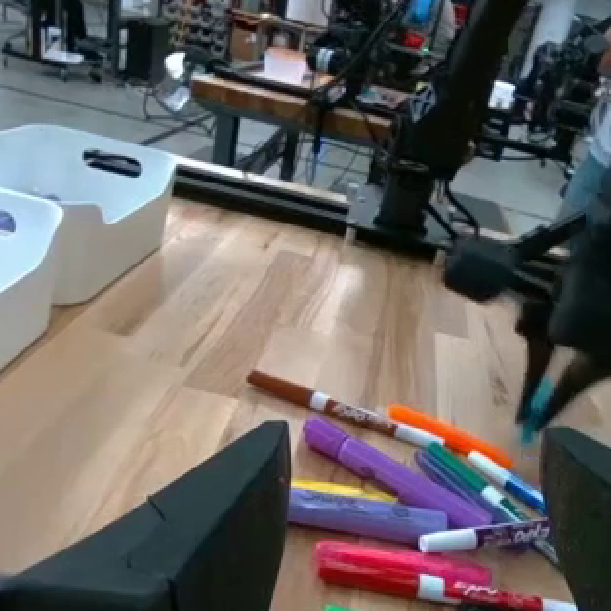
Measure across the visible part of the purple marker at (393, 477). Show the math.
True size ~ 11.5 cm
Edge pixels: (303, 426), (477, 526)
Size in pixels = sqrt((477 - 303)**2 + (526 - 426)**2) = 201 px
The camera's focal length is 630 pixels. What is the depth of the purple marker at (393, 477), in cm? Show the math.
Depth = focal length * true size / size in pixels = 630 * 11.5 / 201 = 36.0 cm
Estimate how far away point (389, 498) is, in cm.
35.0
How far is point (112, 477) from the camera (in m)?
0.322
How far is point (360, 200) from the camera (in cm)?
79.0
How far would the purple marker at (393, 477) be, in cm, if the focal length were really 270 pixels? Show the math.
Depth = focal length * true size / size in pixels = 270 * 11.5 / 201 = 15.4 cm
